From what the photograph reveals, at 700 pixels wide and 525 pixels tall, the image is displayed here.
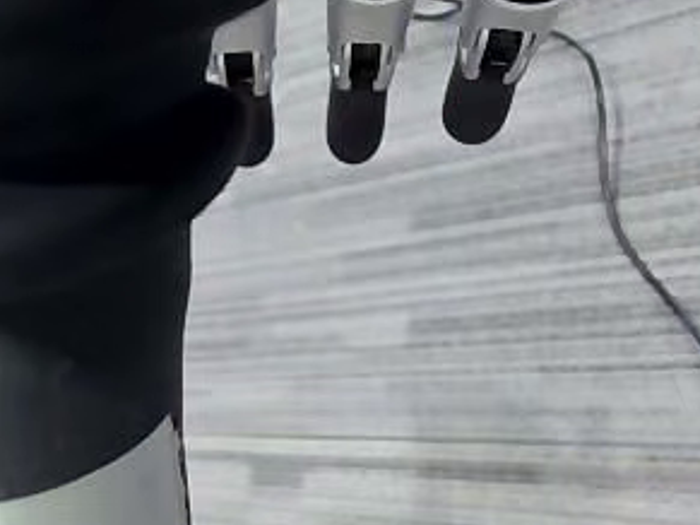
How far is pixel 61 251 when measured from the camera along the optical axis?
0.05 meters

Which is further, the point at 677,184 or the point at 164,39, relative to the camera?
the point at 677,184

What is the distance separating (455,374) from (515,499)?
0.13 meters

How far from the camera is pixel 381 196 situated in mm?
829

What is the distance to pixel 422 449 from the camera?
0.72 meters

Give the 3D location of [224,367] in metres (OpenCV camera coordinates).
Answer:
(-0.153, 0.127, 0.868)

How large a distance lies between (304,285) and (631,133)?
36.9 cm

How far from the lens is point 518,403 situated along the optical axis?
2.255 ft

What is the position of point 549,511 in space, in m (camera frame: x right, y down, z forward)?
(0.171, 0.216, 0.647)

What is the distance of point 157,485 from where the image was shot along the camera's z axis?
2.77 inches

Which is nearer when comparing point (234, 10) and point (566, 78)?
point (234, 10)

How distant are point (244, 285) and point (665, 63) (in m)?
0.50

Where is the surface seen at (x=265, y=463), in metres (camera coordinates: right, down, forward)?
(-0.095, 0.224, 0.800)

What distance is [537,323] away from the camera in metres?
0.70

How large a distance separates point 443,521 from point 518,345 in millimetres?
179

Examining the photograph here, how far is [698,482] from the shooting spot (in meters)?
0.60

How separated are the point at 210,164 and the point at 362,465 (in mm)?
715

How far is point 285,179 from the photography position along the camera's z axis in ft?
2.98

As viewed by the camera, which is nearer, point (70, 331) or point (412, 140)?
point (70, 331)

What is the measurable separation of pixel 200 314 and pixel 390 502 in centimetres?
34.6

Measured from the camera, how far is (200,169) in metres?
0.06
